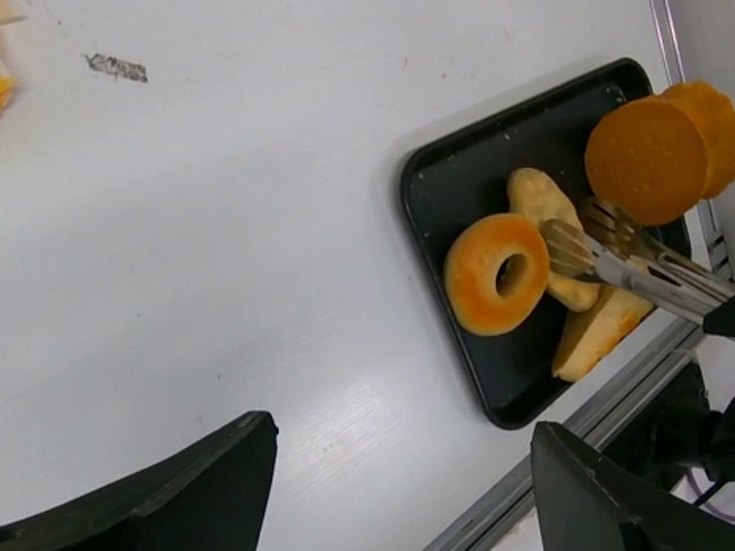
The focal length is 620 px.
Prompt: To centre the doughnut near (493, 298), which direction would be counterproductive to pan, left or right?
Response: left

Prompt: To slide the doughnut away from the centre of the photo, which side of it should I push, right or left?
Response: left

